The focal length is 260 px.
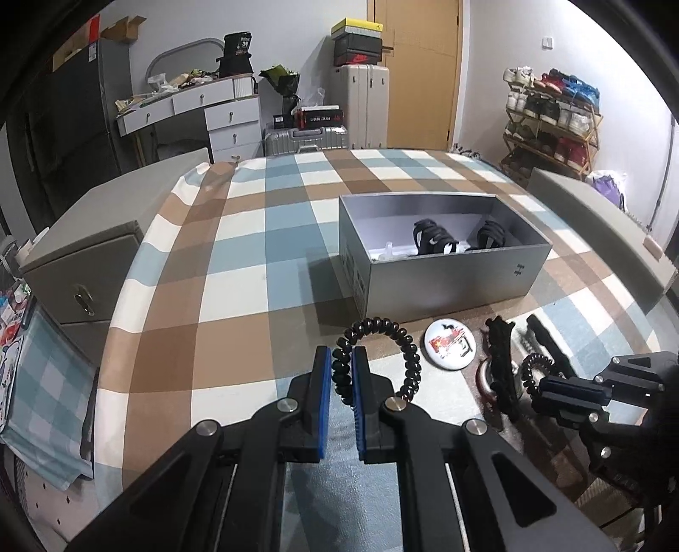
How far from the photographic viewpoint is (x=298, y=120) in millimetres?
1221

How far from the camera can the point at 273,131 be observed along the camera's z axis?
49.79 inches

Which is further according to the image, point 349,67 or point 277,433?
point 349,67

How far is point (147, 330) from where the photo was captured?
0.189 metres

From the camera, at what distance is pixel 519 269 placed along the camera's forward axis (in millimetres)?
187

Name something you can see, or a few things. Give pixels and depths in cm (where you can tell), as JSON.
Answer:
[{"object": "open grey box", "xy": [446, 280], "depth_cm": 17.5}, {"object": "black coil hair tie", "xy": [382, 329]}, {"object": "round white badge", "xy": [450, 342], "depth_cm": 17.9}]

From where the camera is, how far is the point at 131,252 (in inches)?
10.63

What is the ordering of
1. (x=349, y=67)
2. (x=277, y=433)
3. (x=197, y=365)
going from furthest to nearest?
(x=349, y=67)
(x=197, y=365)
(x=277, y=433)

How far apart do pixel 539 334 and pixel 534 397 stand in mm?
63

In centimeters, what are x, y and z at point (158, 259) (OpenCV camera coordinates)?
(-21.8, -3.7, 25.7)

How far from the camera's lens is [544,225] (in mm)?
336

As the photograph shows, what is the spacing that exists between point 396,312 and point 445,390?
6.7 centimetres

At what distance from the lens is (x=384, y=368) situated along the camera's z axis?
0.565 ft

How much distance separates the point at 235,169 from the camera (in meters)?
0.454

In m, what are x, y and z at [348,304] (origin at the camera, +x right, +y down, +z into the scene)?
(0.006, 0.011, 0.214)

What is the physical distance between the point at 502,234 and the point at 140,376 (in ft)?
1.158

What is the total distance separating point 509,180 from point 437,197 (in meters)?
0.418

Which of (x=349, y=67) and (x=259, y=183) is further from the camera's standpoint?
(x=349, y=67)
